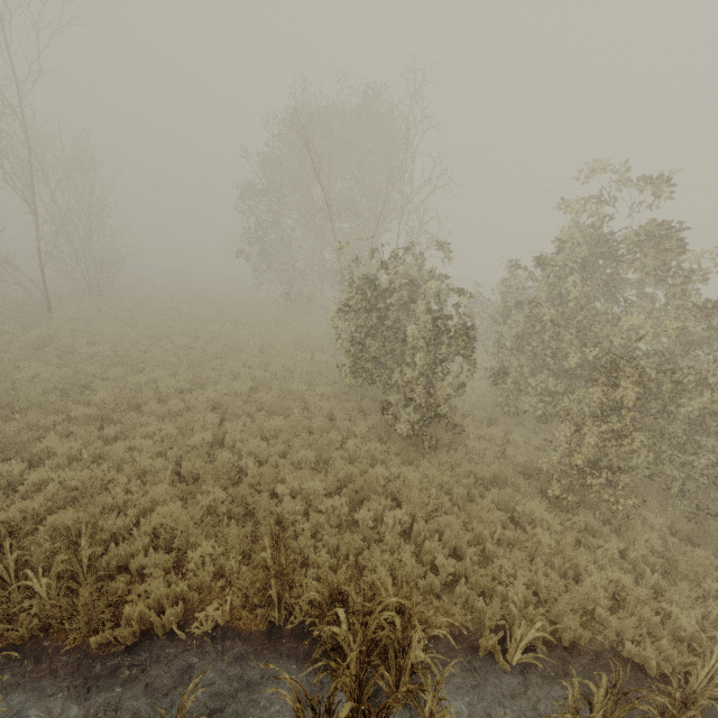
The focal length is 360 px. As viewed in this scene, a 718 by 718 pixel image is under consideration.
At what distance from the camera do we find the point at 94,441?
8.85m

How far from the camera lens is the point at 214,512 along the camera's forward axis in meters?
7.03

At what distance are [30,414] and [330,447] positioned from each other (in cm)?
759

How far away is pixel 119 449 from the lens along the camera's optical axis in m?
8.16

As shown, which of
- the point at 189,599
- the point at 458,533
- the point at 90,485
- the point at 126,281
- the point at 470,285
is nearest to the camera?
the point at 189,599

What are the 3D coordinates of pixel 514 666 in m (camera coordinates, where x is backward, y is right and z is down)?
(-4.91, 2.12, 4.21)

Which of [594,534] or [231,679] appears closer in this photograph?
[231,679]

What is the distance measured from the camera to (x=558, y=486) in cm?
729

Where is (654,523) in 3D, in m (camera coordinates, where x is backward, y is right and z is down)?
(-7.03, 5.79, 3.22)

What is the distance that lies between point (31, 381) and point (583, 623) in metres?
16.1

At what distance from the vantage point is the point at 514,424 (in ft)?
35.6

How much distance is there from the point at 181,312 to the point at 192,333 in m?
5.11

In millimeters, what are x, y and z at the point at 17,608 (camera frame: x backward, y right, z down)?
(-4664, -4438, 3243)

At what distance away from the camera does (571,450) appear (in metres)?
7.21

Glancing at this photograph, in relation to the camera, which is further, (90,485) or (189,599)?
(90,485)

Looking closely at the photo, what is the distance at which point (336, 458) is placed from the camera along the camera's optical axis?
28.2 ft

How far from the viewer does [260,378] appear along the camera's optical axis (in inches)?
523

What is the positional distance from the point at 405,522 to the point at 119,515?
17.5ft

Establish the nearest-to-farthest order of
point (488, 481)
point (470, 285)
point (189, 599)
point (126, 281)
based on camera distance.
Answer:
1. point (189, 599)
2. point (488, 481)
3. point (126, 281)
4. point (470, 285)

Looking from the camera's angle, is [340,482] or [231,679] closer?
[231,679]

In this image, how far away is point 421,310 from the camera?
8.65 meters

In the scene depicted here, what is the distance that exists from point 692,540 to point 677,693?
16.0 ft

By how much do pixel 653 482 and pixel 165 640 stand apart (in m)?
9.91
